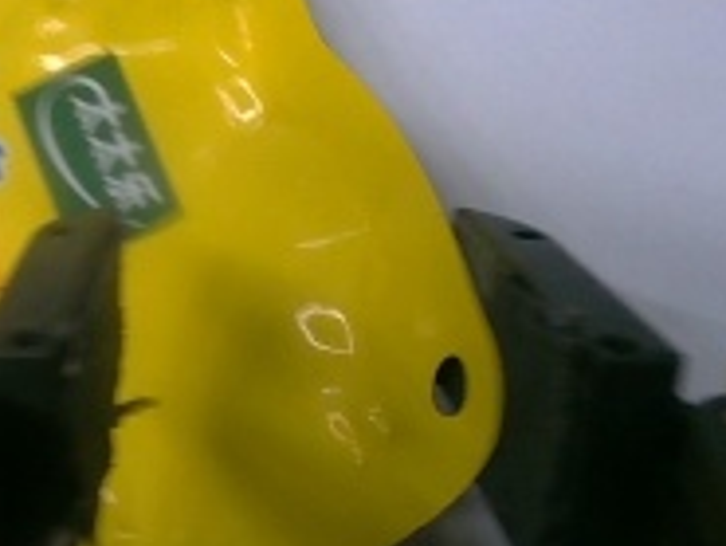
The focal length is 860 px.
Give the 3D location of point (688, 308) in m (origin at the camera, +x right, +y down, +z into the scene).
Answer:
(0.045, 0.005, 0.131)

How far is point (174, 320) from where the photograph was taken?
119 millimetres

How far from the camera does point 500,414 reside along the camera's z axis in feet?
0.294

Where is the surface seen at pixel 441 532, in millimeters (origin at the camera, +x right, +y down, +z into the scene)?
(10, 35, 120)

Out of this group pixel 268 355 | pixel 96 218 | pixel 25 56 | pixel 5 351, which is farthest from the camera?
pixel 25 56

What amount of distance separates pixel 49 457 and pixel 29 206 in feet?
0.232

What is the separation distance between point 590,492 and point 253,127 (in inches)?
3.06

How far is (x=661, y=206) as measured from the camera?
0.138 metres

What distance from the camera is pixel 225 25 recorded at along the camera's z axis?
14.1 cm

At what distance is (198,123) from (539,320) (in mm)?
74

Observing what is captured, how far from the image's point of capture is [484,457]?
0.091 metres

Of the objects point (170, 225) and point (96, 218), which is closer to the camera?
point (96, 218)

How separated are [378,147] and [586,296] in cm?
5.3

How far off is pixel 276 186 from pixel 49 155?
39 millimetres

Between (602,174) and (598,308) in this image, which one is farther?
(602,174)

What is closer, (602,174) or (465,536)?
(465,536)

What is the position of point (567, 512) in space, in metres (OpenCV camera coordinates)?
(0.017, 0.021, 0.080)

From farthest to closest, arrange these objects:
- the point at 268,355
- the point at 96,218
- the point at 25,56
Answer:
the point at 25,56
the point at 268,355
the point at 96,218

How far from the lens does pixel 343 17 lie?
15.9 cm

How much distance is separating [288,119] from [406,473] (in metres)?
0.058

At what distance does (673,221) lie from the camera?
137mm

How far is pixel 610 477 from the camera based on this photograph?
0.078 meters

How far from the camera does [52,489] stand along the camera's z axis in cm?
7.2
